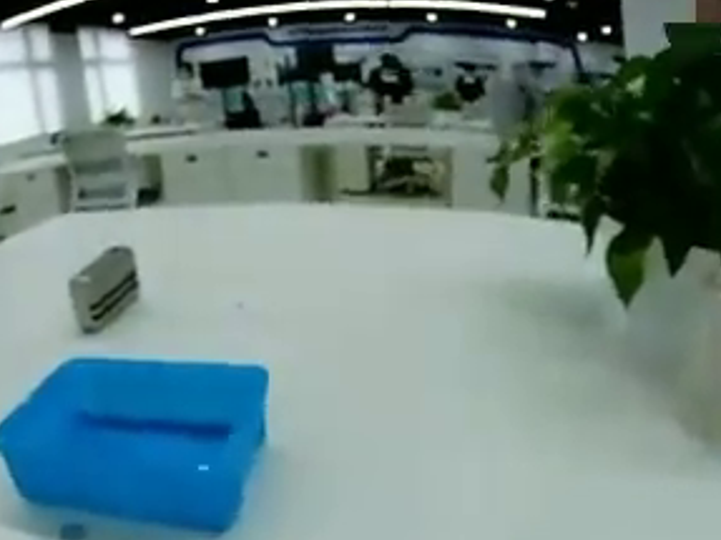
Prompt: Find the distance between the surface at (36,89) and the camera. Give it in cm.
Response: It's roughly 490.9 cm from the lens.

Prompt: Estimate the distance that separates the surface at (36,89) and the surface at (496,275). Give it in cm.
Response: approx 591.2 cm

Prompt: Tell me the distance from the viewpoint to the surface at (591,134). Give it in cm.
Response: About 49.7 cm.

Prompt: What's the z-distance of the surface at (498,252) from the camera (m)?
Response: Estimated at 0.847 m.

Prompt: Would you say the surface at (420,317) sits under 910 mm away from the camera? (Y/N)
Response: Y.

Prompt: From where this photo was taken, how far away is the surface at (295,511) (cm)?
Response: The camera is 30.2 cm from the surface at (295,511).

